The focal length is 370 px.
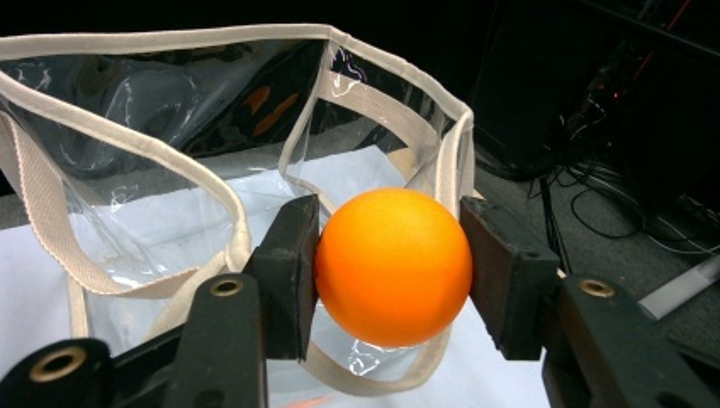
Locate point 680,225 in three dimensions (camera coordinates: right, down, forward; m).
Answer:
(1.280, 0.087, 1.461)

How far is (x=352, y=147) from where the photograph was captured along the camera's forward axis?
49.4 centimetres

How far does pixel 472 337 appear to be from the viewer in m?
0.33

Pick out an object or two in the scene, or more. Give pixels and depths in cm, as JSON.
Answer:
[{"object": "orange ball", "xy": [393, 266], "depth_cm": 7.9}]

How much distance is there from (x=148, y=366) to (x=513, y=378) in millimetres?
313

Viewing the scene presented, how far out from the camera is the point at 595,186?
1618 millimetres

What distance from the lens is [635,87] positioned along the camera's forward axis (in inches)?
60.86

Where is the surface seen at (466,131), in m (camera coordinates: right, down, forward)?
(0.055, -0.037, 0.192)

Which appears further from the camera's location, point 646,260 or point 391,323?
point 646,260

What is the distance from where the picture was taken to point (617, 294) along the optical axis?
2.49 inches

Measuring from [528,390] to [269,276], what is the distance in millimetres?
307

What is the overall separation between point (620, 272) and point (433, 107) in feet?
4.51

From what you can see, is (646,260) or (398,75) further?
(646,260)

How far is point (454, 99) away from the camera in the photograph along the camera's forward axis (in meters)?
0.21

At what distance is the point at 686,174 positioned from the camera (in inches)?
48.48

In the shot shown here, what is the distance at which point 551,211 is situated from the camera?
1442 mm

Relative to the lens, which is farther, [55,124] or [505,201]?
[505,201]

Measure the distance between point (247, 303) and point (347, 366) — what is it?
257mm
